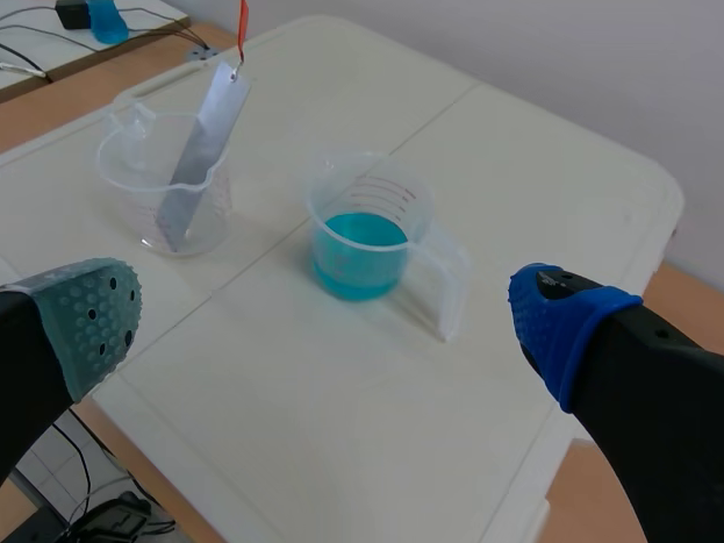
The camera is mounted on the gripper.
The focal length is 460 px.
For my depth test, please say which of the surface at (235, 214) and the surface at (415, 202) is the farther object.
The surface at (235, 214).

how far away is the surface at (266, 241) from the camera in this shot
About 15.4 inches.

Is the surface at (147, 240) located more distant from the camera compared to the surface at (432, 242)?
Yes.

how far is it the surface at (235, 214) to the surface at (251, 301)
About 3.7 inches.

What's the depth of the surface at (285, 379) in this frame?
About 12.6 inches.

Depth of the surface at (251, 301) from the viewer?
About 14.0 inches.

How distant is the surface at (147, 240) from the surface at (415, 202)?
About 8.6 inches.

